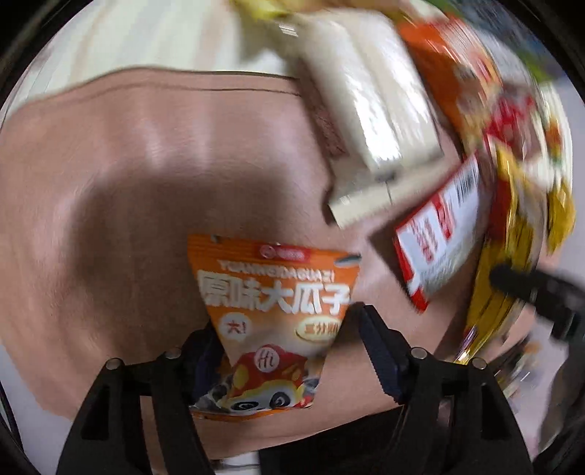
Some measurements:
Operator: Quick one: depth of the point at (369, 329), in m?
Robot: About 0.099 m
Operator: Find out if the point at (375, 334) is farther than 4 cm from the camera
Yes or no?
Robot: Yes
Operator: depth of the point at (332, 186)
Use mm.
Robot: About 103 mm
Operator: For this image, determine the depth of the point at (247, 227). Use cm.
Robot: About 9.8 cm
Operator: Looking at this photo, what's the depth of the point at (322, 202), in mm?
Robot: About 103 mm
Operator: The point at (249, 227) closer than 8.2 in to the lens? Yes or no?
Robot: Yes
